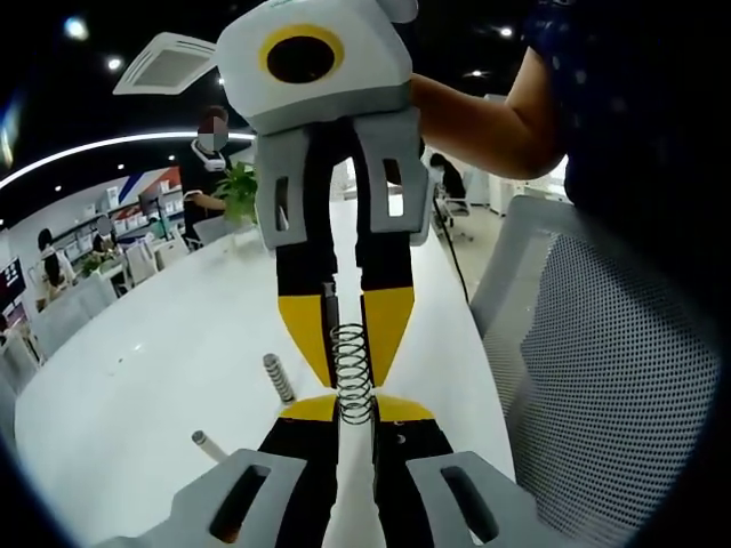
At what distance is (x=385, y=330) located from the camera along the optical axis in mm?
99

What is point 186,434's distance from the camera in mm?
161

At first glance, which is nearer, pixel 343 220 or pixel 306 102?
pixel 306 102

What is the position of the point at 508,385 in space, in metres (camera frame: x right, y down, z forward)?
(0.151, 0.106, 0.197)

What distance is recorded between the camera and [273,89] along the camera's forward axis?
66 mm

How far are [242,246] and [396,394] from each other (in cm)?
92.6

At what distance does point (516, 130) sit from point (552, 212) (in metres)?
0.100

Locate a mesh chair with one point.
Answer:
(617, 367)

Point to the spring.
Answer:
(352, 367)

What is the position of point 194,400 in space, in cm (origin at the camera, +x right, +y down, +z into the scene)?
(-19.2, 13.6, 20.5)

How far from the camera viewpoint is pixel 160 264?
2.131 meters

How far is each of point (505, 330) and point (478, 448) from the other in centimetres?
14.8

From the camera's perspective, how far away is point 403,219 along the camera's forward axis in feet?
0.314

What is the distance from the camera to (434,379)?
0.694ft

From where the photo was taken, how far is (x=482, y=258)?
2316 millimetres

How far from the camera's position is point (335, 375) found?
0.351ft

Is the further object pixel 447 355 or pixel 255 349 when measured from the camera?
pixel 255 349

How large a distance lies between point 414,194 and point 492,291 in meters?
0.242
